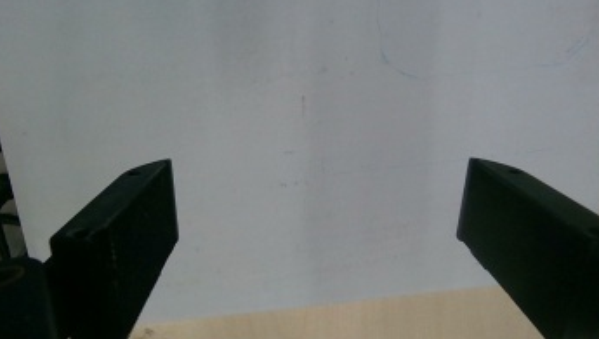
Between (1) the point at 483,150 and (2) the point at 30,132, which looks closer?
(2) the point at 30,132

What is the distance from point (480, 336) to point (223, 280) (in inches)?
10.54

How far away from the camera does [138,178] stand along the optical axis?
0.088m

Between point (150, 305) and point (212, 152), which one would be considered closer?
point (212, 152)

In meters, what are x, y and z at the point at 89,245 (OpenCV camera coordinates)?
(-0.037, 0.013, 0.064)

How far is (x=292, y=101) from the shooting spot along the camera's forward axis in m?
0.297

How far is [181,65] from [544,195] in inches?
10.07

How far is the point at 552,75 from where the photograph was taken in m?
0.320

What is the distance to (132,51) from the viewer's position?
27.1 cm

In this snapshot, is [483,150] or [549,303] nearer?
[549,303]

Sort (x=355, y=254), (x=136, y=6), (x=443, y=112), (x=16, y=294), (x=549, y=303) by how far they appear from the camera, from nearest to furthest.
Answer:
(x=16, y=294) < (x=549, y=303) < (x=136, y=6) < (x=443, y=112) < (x=355, y=254)

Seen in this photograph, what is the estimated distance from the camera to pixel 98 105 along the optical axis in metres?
0.278

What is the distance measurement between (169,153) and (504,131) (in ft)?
0.920

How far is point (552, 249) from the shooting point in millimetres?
76

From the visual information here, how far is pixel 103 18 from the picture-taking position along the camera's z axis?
0.263m

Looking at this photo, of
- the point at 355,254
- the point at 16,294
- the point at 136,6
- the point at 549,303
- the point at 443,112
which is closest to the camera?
the point at 16,294

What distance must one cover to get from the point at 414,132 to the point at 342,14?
11.2cm

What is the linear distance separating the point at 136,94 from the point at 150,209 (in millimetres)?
225

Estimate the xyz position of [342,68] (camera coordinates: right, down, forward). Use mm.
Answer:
(34, -79, 295)

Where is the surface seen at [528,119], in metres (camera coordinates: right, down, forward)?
(0.195, -0.043, 0.327)

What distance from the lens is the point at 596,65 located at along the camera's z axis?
1.056ft

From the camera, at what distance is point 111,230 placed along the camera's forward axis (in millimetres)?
68
